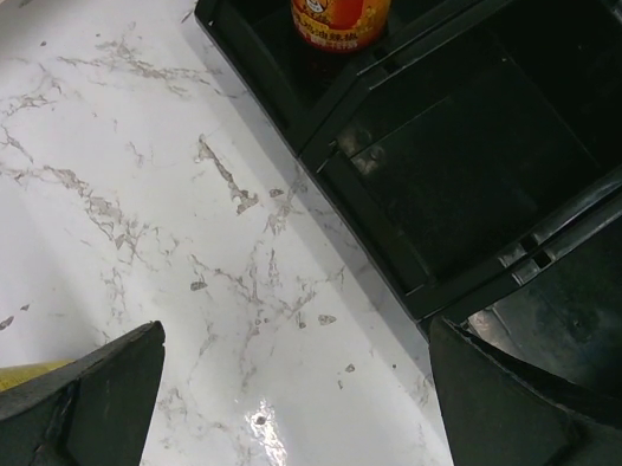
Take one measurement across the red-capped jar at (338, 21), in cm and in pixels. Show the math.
Physical size ≈ 5.2 cm
Edges: (293, 21), (386, 21)
Size in pixels = 386 - 293 = 93 px
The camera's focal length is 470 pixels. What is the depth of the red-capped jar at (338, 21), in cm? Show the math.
Distance from the camera = focal length * physical size / size in pixels = 470 * 5.2 / 93 = 26.3 cm
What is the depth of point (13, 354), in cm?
29.5
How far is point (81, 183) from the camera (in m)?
0.313
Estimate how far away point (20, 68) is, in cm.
32.8
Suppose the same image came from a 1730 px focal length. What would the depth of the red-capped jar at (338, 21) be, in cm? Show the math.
Distance from the camera = focal length * physical size / size in pixels = 1730 * 5.2 / 93 = 96.7 cm
